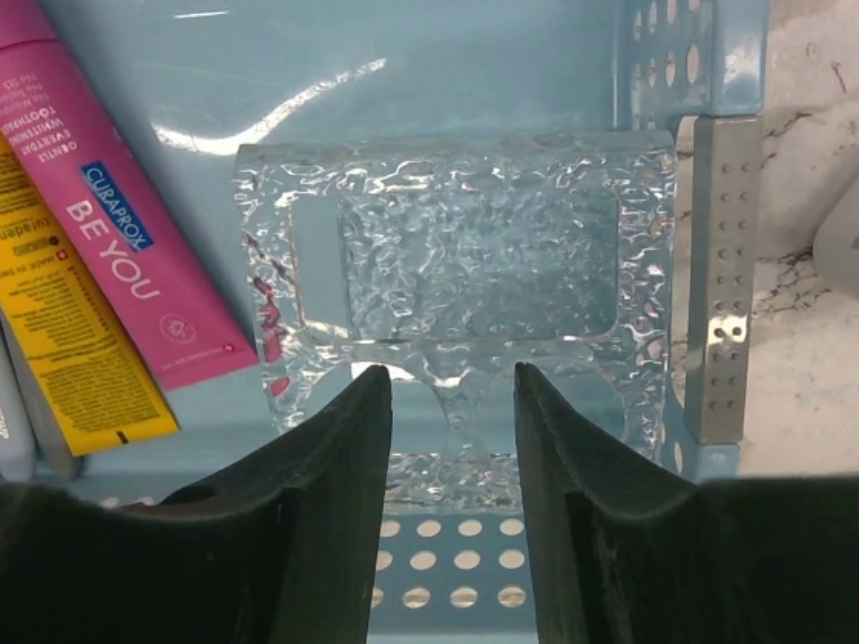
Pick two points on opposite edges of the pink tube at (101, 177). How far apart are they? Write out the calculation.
Real span ≈ 3.2 cm
Edges: (50, 209), (132, 158)
Apparent span = sqrt((132 - 50)^2 + (209 - 158)^2) = 97 px
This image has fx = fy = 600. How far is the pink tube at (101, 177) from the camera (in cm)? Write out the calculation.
Depth = focal length * real span / apparent span = 600 * 3.2 / 97 = 19.8 cm
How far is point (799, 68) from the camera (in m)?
0.200
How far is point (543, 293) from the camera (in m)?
0.139
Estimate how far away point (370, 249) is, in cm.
14.0
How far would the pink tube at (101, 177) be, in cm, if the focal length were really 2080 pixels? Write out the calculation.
Depth = focal length * real span / apparent span = 2080 * 3.2 / 97 = 68.6 cm
